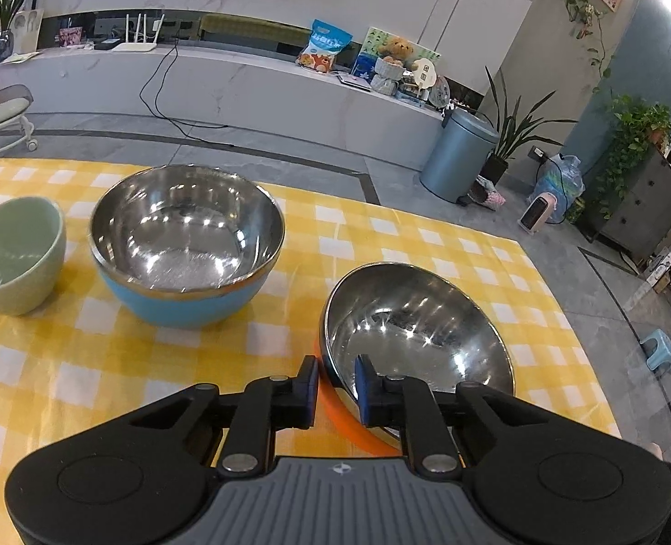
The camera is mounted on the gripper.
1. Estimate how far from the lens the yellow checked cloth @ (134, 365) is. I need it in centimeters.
17.6 centimeters
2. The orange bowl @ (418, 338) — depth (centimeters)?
20.4 centimeters
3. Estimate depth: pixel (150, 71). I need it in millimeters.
1043 millimeters
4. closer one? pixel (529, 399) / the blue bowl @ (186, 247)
the blue bowl @ (186, 247)
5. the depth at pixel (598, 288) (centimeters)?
148.8 centimeters
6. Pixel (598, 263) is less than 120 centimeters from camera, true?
no
